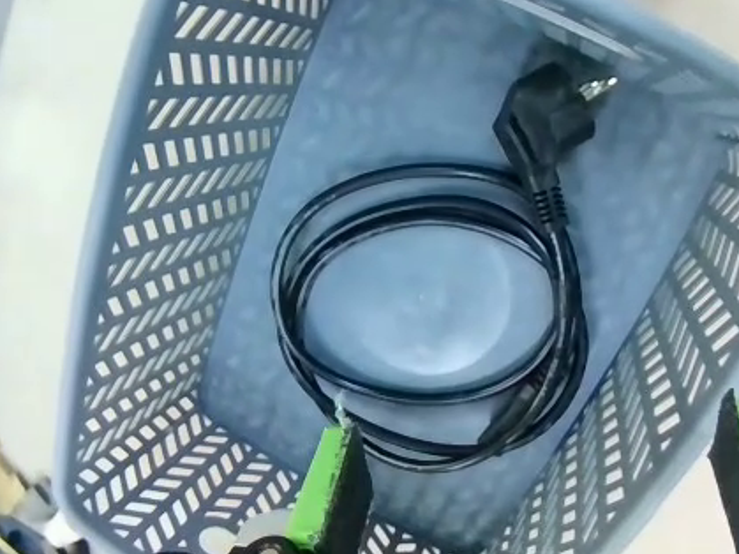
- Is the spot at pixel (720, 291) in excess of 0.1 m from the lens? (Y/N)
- Y.
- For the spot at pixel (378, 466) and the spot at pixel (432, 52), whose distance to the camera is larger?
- Between the spot at pixel (378, 466) and the spot at pixel (432, 52), the object deeper in the scene is the spot at pixel (378, 466).
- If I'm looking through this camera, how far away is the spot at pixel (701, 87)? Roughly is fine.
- The distance between the lens and the spot at pixel (701, 87) is 0.18 m.
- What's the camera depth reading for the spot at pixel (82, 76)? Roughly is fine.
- Seen from the camera, the spot at pixel (82, 76) lies at a depth of 1.42 m.
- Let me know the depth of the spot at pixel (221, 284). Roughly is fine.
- The camera sees the spot at pixel (221, 284) at a depth of 0.34 m.
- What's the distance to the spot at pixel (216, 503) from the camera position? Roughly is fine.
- The spot at pixel (216, 503) has a depth from the camera of 0.33 m.
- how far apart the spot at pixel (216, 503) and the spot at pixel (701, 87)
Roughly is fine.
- The Euclidean distance from the spot at pixel (216, 503) to the spot at pixel (701, 87) measures 0.31 m.
